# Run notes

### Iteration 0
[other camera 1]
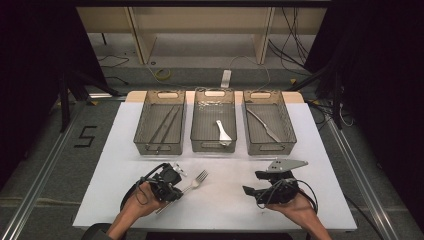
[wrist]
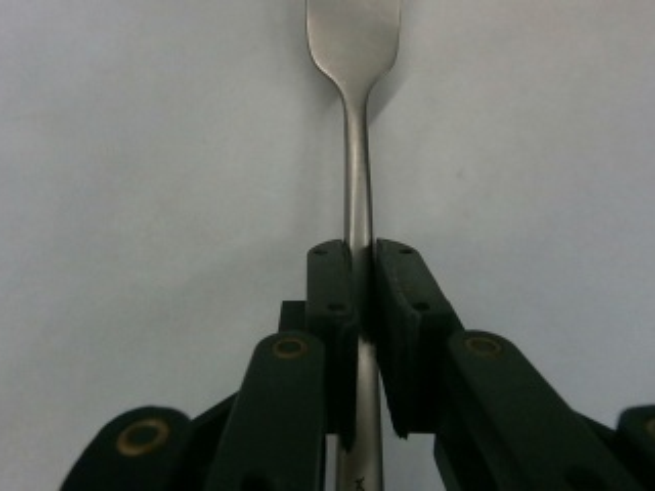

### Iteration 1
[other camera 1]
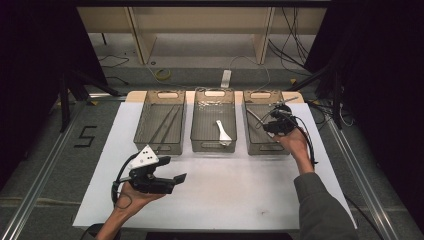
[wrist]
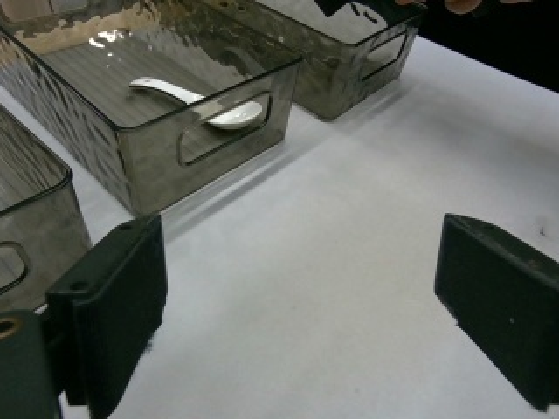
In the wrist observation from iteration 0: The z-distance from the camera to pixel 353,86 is 10 centimeters.
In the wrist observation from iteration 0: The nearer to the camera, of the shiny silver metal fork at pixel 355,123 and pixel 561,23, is the shiny silver metal fork at pixel 355,123.
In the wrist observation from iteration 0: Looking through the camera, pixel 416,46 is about 12 centimeters away.
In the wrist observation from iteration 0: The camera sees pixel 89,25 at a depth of 12 centimeters.
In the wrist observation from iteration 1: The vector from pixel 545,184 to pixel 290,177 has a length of 24 centimeters.
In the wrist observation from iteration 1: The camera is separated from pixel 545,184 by 34 centimeters.
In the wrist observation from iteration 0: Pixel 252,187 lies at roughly 12 centimeters from the camera.
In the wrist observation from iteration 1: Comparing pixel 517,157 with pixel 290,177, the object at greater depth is pixel 517,157.
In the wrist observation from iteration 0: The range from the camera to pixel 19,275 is 11 centimeters.
